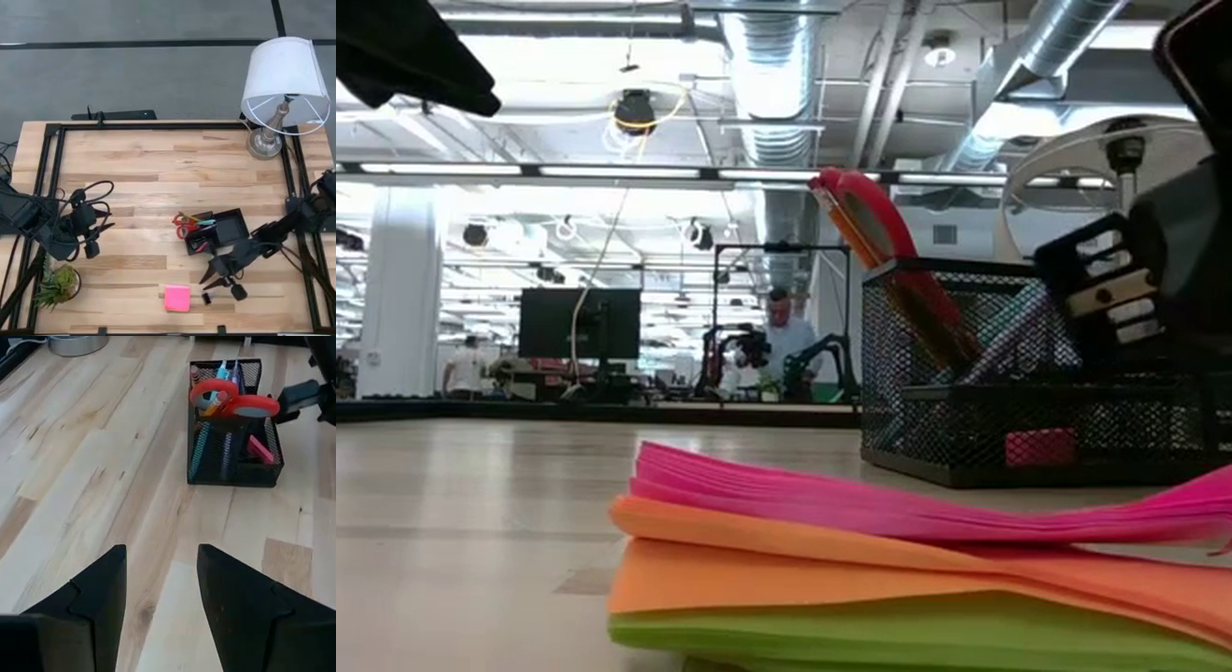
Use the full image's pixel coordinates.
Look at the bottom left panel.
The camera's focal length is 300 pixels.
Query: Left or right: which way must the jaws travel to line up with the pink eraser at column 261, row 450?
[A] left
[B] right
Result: B
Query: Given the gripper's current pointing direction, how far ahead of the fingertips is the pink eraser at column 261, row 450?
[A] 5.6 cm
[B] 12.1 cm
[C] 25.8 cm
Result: C
